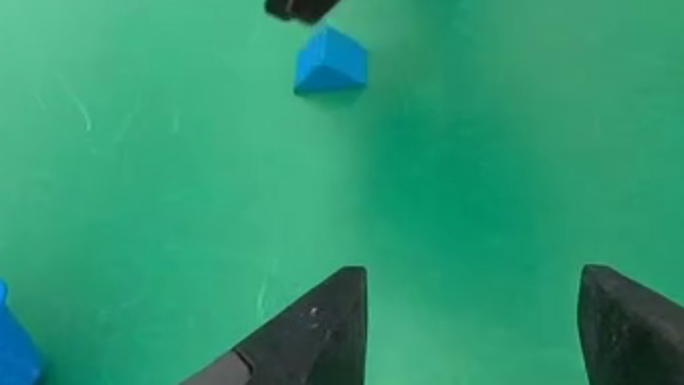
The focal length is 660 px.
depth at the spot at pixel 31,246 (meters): 0.33
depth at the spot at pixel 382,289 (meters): 0.28
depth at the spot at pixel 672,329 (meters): 0.08
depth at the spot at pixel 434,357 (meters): 0.26
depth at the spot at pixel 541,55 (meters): 0.34
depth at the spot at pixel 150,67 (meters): 0.39
